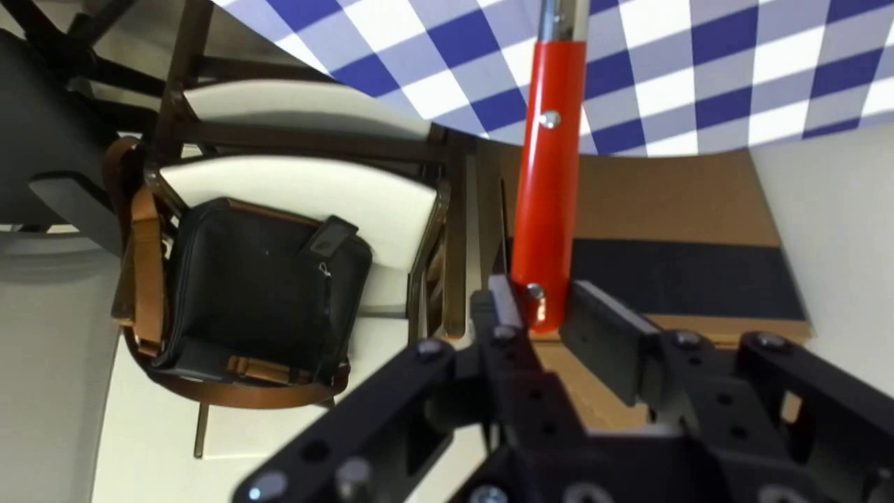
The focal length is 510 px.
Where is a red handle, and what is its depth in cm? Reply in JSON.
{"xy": [547, 186], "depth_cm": 15.4}
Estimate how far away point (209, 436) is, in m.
1.184
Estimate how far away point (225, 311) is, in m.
0.912
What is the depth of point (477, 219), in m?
1.160
